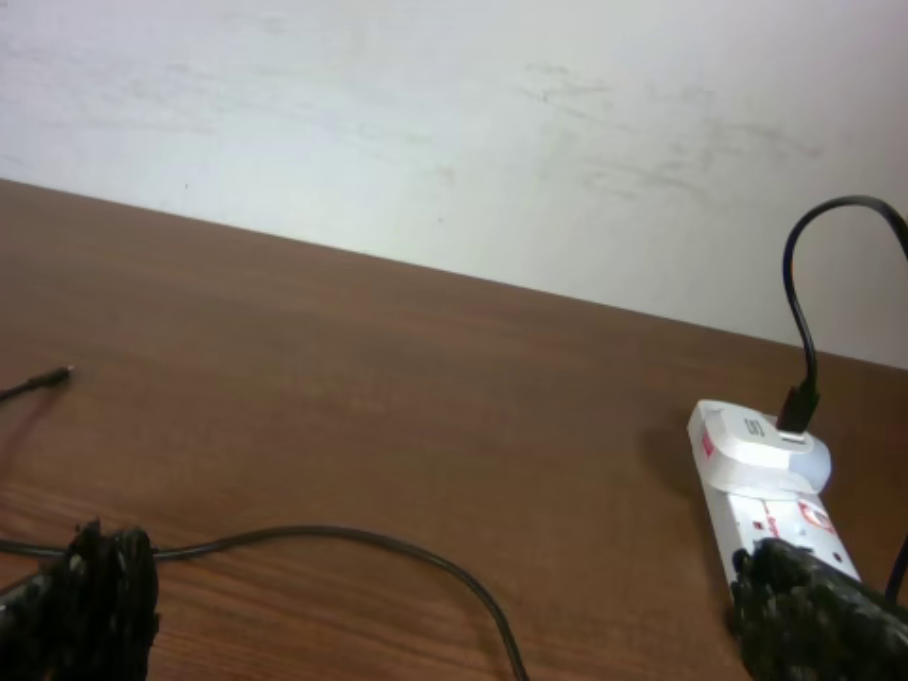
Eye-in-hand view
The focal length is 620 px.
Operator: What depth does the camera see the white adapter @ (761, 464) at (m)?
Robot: 0.340
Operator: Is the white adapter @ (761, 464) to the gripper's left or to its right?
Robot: right
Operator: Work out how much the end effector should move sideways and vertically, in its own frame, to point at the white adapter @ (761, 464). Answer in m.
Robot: right: 0.168, down: 0.133
